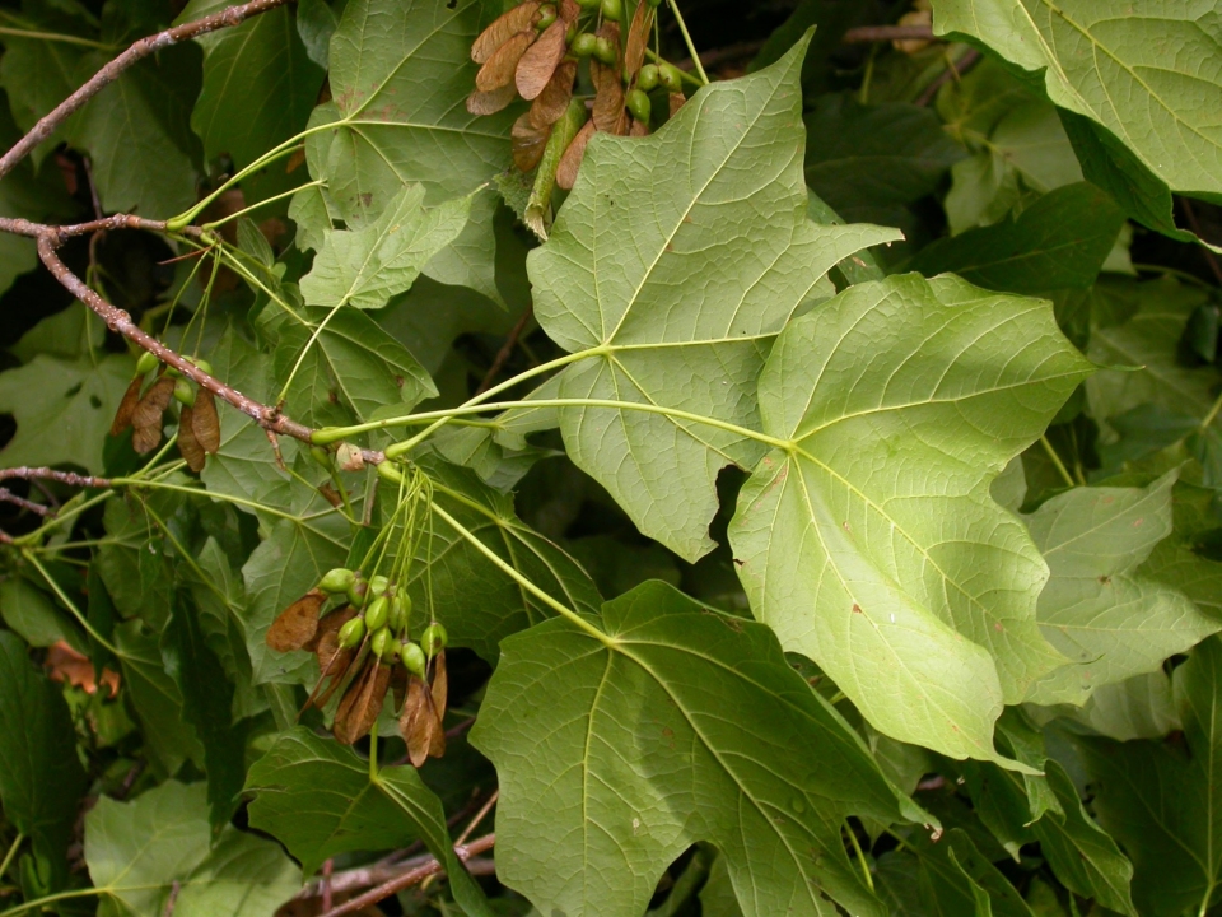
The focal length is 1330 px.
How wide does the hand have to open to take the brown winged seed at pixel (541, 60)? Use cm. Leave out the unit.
0.8
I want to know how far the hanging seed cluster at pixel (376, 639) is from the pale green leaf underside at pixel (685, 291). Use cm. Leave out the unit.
10.8
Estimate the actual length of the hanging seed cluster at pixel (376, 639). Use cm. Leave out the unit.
6.4
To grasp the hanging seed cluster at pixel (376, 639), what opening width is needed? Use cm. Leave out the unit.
4.0
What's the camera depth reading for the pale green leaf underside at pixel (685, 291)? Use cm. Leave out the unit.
31.7
